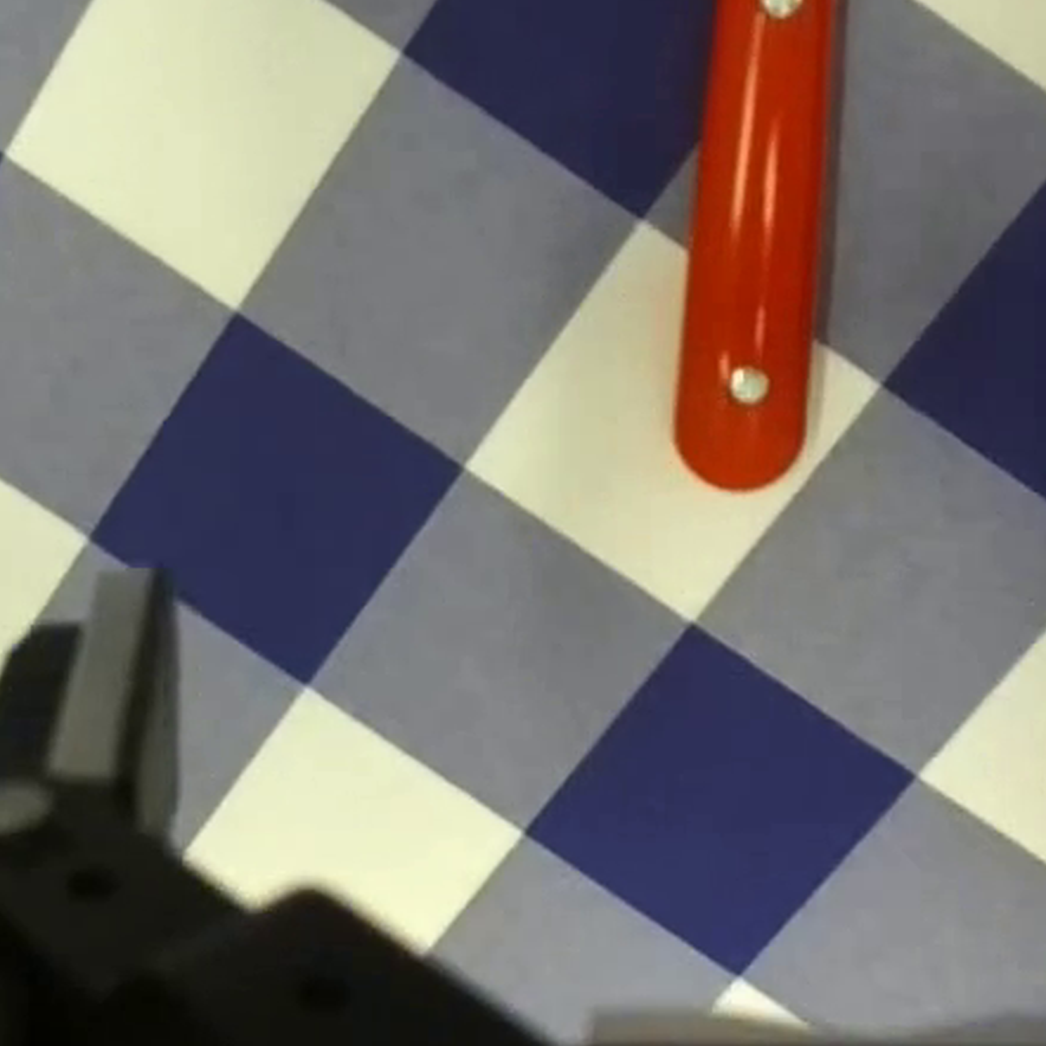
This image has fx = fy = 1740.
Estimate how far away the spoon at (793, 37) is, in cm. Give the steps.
Actual size: about 1.6 cm
Endpoints: (713, 32), (841, 41)
Size in the image = sqrt((841 - 713)^2 + (41 - 32)^2) = 128 px
Distance from the camera = focal length * actual size / size in the image = 1740 * 1.6 / 128 = 21.8 cm
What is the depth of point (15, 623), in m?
0.278
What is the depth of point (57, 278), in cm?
26.2
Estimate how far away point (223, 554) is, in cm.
26.9
